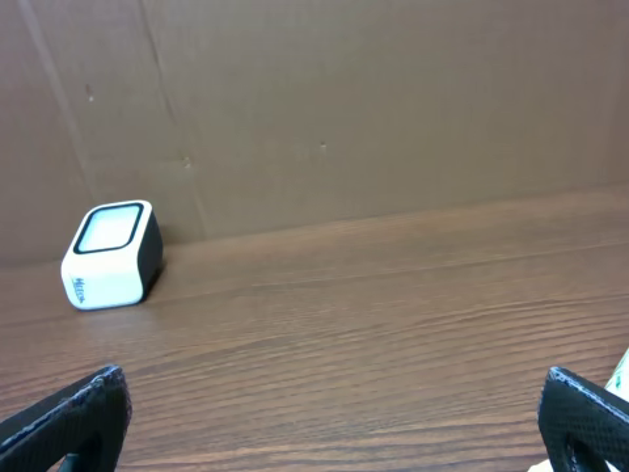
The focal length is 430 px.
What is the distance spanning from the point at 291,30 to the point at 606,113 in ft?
1.47

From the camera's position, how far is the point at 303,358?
381 millimetres

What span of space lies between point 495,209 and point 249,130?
367 mm

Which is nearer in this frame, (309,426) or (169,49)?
(309,426)

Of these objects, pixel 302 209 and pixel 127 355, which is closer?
pixel 127 355

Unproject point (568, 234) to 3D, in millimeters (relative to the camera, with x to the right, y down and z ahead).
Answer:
(315, -2, 512)

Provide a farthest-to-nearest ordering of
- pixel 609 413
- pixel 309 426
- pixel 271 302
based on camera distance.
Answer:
pixel 271 302
pixel 309 426
pixel 609 413

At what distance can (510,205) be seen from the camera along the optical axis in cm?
61.0

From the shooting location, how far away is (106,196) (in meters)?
0.64

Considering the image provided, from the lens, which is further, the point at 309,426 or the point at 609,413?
the point at 309,426

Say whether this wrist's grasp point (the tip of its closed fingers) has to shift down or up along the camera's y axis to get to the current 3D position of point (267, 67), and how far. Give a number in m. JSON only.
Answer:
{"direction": "up", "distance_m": 0.253}

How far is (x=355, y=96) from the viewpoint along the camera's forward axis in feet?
1.86

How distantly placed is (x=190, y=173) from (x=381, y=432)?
17.86 inches

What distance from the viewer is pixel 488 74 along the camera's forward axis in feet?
1.81

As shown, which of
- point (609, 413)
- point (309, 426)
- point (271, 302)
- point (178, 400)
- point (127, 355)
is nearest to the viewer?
point (609, 413)

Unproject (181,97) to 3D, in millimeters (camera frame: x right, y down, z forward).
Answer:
(-177, -184, 572)

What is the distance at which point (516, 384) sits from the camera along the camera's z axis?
317 millimetres

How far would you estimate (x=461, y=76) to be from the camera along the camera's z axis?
55.5 centimetres

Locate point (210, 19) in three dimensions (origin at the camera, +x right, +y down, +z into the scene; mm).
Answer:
(-129, -269, 529)

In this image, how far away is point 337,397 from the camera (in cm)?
33.4

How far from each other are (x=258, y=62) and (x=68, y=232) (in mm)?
391

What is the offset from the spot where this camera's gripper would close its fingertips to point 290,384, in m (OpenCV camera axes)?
(-0.023, 0.089, 0.259)

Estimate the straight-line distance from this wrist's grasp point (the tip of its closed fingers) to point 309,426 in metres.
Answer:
0.24

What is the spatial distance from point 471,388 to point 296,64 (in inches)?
17.09

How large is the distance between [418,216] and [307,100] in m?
0.23

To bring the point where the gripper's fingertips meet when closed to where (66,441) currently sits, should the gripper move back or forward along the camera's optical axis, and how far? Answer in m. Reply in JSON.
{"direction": "back", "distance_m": 0.019}

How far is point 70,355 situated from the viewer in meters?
0.44
